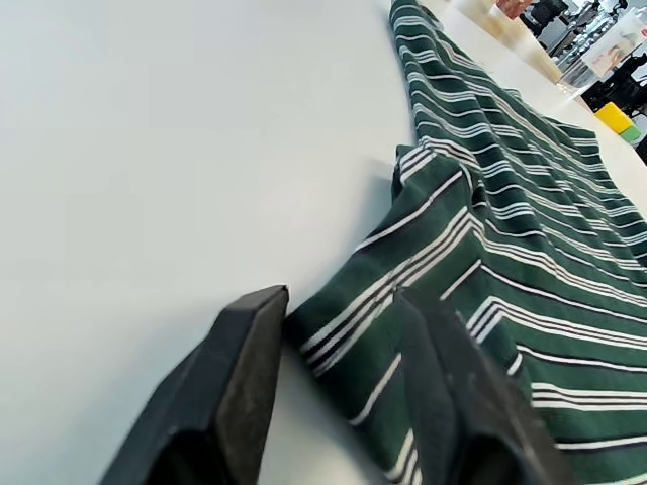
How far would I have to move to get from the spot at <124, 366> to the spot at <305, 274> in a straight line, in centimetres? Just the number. 6.2
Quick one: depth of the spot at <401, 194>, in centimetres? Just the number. 13.0
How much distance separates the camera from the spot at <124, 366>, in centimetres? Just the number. 7.9
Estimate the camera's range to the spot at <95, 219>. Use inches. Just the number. 3.6
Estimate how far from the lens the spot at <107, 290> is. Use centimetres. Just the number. 8.4
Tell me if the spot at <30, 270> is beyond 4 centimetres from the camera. yes
